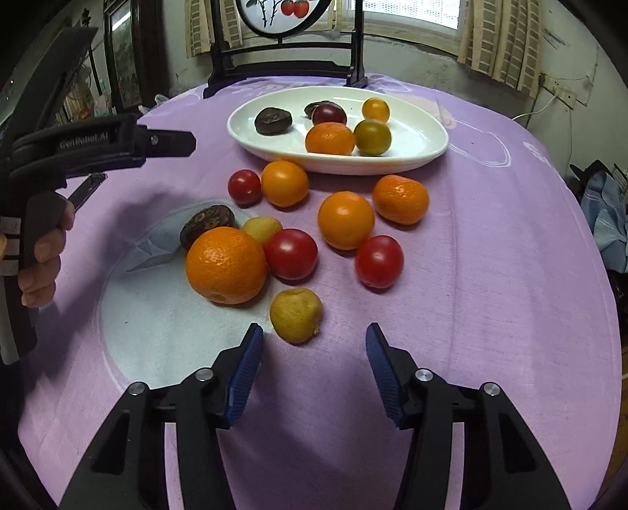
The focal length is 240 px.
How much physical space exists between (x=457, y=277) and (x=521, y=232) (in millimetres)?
108

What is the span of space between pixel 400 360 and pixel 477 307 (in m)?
0.09

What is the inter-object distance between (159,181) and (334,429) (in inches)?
11.07

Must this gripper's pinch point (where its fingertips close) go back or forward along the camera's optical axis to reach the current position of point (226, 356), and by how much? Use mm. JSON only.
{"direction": "back", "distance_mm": 41}

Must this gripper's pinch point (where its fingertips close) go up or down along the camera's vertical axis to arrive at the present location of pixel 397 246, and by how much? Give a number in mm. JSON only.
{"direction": "up", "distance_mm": 48}

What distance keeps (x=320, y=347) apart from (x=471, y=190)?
20.6 centimetres

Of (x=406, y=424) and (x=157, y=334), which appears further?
(x=157, y=334)

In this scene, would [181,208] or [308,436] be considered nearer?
[308,436]

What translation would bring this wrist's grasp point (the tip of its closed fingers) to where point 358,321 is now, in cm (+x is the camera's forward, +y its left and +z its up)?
(0.2, -2.3, 0.6)

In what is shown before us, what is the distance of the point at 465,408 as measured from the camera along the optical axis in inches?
2.38

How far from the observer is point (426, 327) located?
128mm

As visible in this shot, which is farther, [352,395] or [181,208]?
[181,208]

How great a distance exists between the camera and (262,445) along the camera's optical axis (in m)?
0.09

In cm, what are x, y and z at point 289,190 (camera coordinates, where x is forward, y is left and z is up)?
(17.0, 1.9, 5.6)

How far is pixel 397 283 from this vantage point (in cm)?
14.6

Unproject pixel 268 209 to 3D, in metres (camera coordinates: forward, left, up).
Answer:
(0.185, 0.037, 0.046)

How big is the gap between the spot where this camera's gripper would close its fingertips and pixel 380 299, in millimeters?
42

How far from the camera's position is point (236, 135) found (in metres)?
0.19

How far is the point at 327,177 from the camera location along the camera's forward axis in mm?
207

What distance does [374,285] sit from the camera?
13.4 centimetres

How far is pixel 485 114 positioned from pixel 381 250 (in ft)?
1.63

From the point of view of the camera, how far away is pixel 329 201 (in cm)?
14.6

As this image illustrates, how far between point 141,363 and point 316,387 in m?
0.11

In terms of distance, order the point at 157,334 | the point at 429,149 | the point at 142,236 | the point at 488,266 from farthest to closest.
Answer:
1. the point at 429,149
2. the point at 142,236
3. the point at 488,266
4. the point at 157,334

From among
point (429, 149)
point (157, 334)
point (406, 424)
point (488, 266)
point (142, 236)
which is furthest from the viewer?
point (429, 149)

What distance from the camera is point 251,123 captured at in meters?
0.26

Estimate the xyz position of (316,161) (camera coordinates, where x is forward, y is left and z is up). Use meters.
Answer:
(0.169, -0.001, 0.079)
